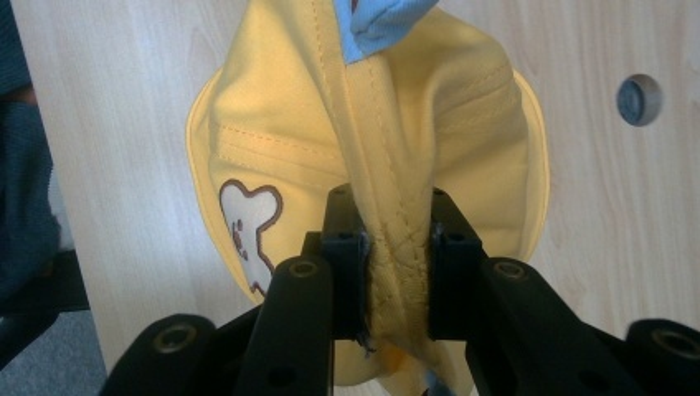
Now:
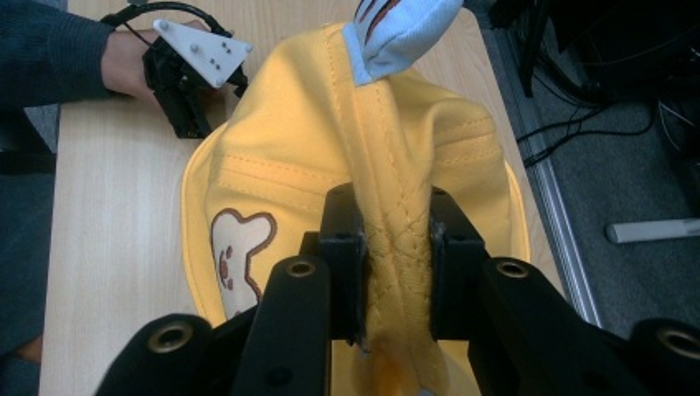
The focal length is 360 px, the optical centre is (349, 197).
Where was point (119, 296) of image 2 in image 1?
[107, 15]
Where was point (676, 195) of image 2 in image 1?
out of view
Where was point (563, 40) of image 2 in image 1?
out of view
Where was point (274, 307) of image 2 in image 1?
on the gripper
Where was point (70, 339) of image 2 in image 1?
[61, 67]
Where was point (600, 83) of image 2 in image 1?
out of view
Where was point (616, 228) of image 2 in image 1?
out of view
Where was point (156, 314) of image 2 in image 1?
[158, 39]
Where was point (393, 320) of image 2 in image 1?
moved
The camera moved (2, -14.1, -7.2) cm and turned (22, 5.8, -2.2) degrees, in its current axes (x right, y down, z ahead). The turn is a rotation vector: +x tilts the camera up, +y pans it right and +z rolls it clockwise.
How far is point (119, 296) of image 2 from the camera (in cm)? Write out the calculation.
Same point in image 1: (107, 15)
Lens distortion: small
Corrected for the turn = (107, 15) rotated by (-22, -5.8, 2.2) degrees = (87, 151)
Disparity in y = 151 − 296 = -145 px
Pixels from centre = 151 − 197 = -46 px
Depth = (focal length × move down − pixels from centre × move ahead) / disparity = (360 × (-14.1) − (-46) × (-7.2)) / (-145) = (-5076 − 331.2) / (-145) = -5407.2 / (-145) = 37.3 cm
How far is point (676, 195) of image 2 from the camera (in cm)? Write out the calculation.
Same point in image 1: out of view, so can't triangulate
Depth ≈ 144.1 cm
